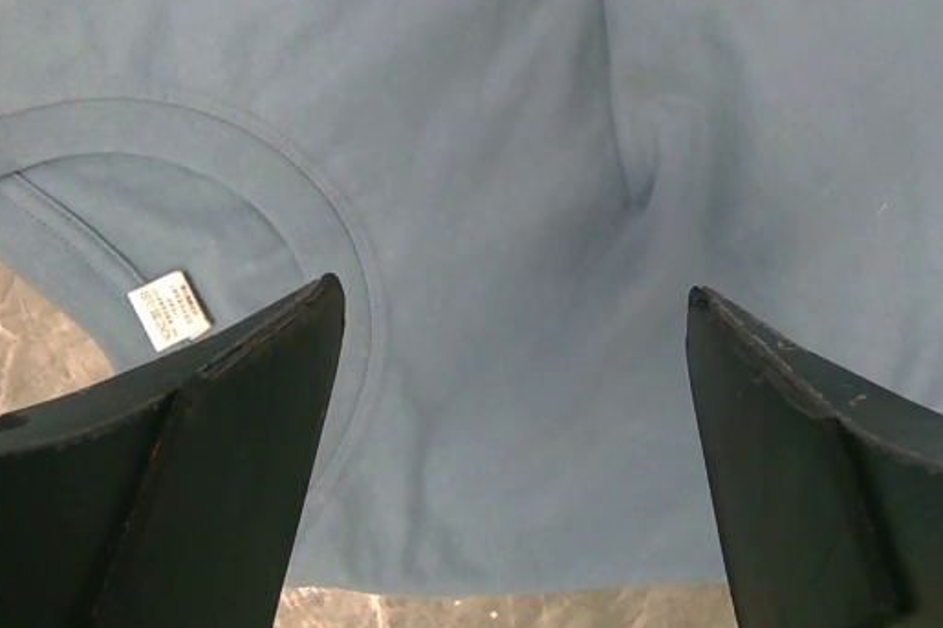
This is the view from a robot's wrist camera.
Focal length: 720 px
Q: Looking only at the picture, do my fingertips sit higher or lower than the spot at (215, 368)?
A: Higher
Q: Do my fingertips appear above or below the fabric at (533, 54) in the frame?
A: Below
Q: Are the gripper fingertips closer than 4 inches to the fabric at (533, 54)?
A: Nope
